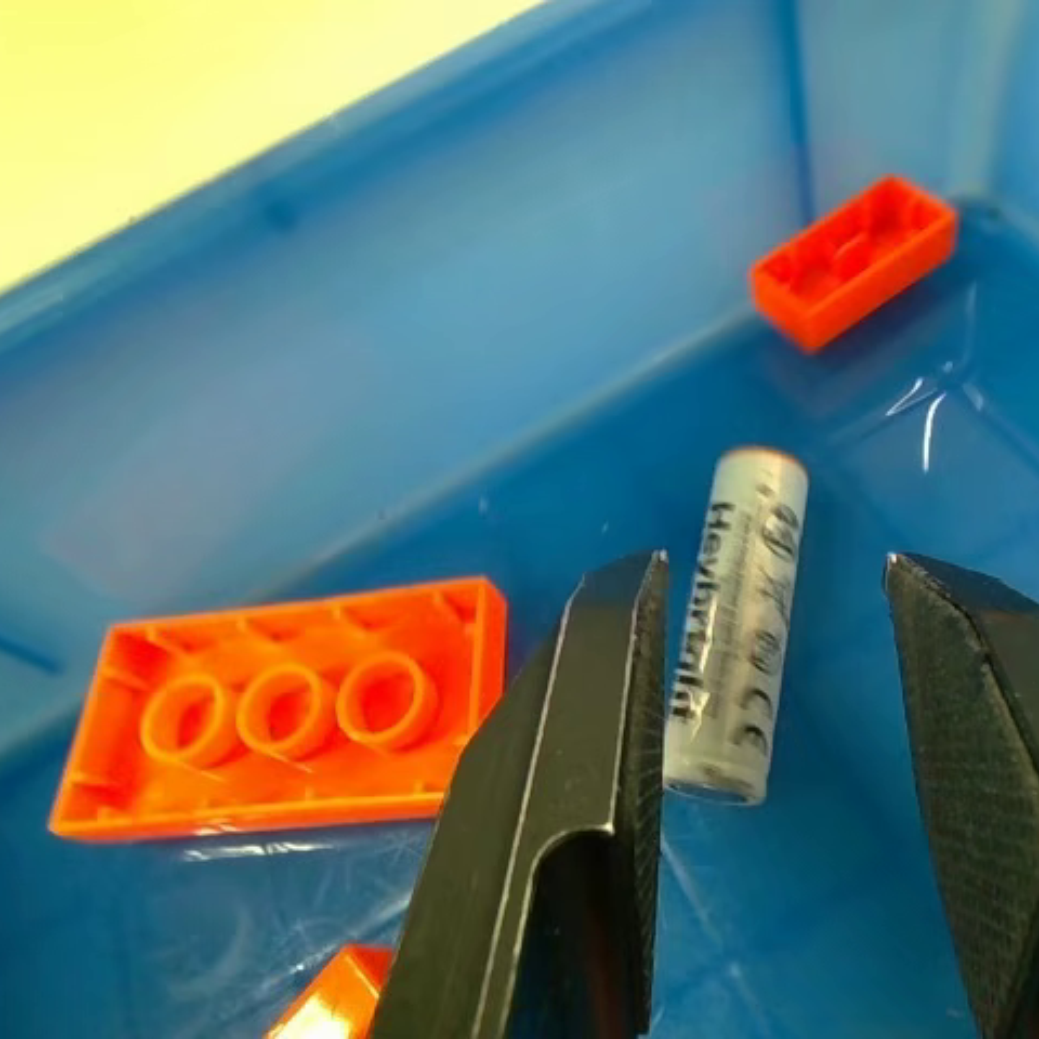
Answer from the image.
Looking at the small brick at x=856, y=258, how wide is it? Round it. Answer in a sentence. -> The real width of the small brick at x=856, y=258 is roughly 2 centimeters.
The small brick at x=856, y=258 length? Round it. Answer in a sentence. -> The real-world length of the small brick at x=856, y=258 comes to approximately 4 centimeters.
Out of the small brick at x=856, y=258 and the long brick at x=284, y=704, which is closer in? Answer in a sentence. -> Between the small brick at x=856, y=258 and the long brick at x=284, y=704, the one more in the foreground is the long brick.
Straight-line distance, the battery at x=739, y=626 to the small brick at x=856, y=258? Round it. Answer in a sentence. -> Measured in 3D, the distance from the battery at x=739, y=626 to the small brick at x=856, y=258 is 7 centimeters.
